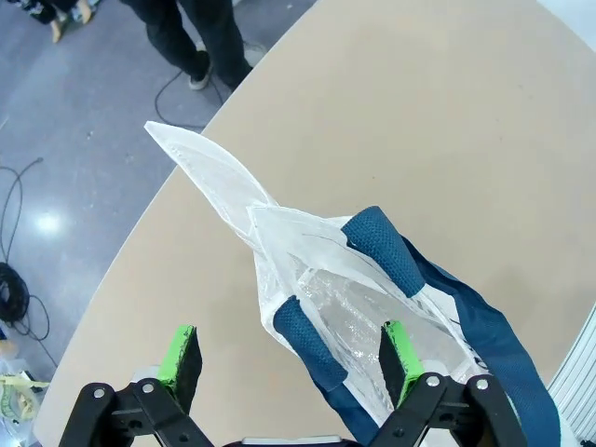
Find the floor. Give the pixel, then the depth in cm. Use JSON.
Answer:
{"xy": [41, 223], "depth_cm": 139.6}

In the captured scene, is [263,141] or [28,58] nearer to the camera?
[263,141]

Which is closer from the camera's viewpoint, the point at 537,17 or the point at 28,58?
the point at 537,17

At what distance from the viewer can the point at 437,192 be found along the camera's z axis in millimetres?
367

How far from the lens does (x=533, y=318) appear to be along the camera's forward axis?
349 millimetres

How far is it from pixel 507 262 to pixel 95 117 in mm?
1723

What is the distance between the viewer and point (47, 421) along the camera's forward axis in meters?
0.396

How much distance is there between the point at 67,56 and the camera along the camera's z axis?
57.93 inches

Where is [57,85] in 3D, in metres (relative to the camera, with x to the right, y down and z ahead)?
(-1.357, -0.808, 1.458)

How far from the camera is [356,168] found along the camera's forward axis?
376mm

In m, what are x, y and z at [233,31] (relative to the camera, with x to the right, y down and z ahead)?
(-0.203, -0.630, 0.950)

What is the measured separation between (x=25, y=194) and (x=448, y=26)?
6.542 feet

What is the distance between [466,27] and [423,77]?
0.126 metres

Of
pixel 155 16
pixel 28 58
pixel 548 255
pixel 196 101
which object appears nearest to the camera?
pixel 548 255

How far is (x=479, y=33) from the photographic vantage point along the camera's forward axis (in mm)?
377

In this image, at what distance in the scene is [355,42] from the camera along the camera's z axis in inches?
15.28

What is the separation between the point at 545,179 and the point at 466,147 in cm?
12.6

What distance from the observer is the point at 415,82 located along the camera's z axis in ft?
1.241
